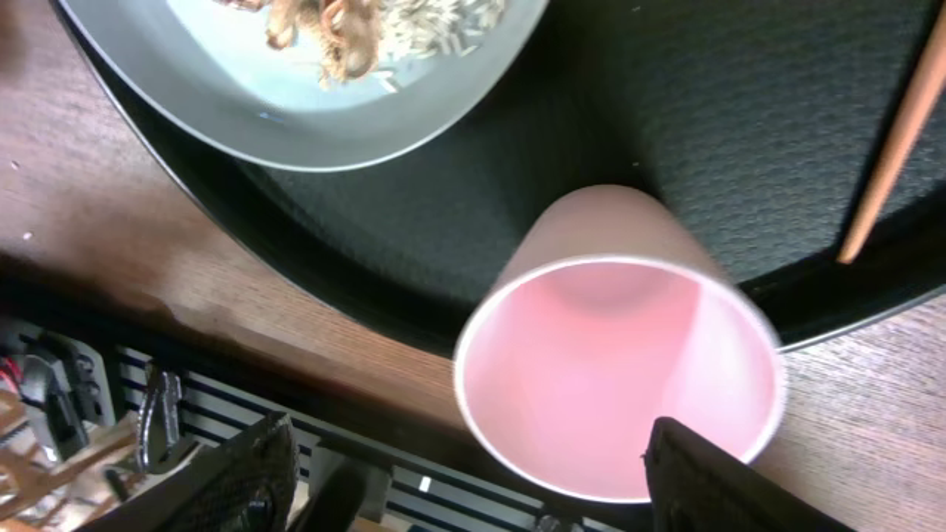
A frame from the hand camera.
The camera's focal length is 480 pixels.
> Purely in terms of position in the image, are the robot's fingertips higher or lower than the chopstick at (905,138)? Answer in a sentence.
The robot's fingertips are lower in the image.
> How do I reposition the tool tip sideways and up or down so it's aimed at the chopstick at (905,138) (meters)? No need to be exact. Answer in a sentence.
Shift it 0.13 meters to the right and 0.05 meters up.
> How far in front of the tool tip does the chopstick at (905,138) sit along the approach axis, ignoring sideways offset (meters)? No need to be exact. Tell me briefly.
0.08 meters.
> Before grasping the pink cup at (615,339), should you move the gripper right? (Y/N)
Y
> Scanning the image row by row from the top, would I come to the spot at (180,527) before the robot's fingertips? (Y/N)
N.
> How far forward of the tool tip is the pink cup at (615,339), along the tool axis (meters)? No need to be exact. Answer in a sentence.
The pink cup at (615,339) is 0.08 meters ahead.
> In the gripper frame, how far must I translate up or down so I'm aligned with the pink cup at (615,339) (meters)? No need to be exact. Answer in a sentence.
The gripper's vertical error to the pink cup at (615,339), expressed in its own frame, is 0.03 meters down.
